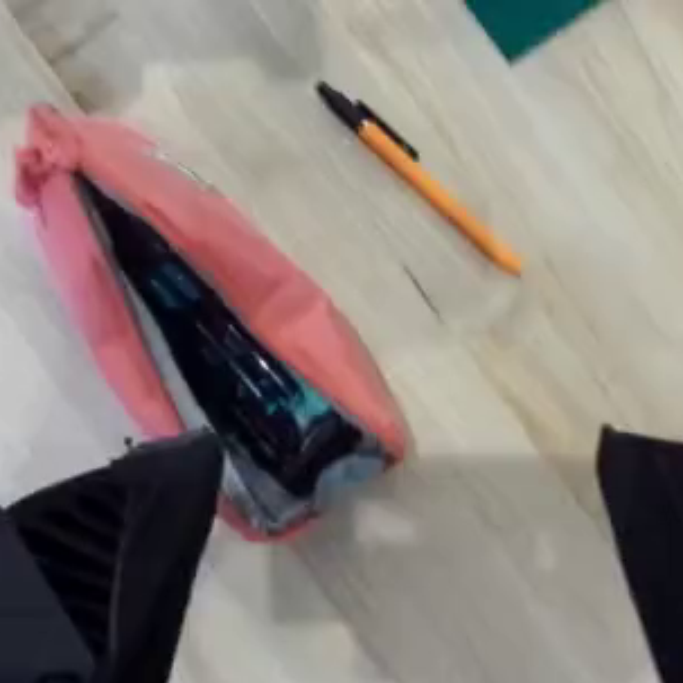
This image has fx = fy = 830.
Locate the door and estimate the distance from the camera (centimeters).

I don't see a door.

Point to the bag.

(249, 282)

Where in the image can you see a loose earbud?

I can't see the loose earbud here.

